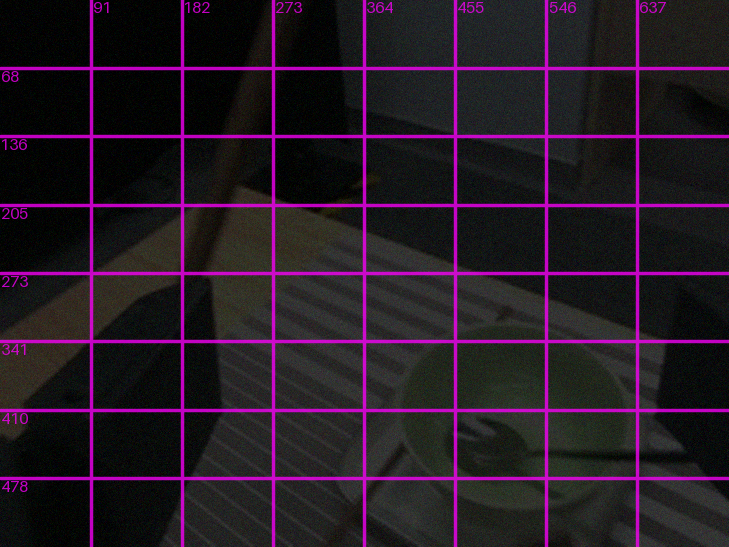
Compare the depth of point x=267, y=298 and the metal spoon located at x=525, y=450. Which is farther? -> Point x=267, y=298.
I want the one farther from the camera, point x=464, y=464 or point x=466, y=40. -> Point x=466, y=40.
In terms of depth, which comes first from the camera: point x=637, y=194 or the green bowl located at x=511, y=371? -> The green bowl located at x=511, y=371.
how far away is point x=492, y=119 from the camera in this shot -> 1.7 meters.
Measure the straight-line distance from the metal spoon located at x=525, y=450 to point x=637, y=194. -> 1.4 meters.
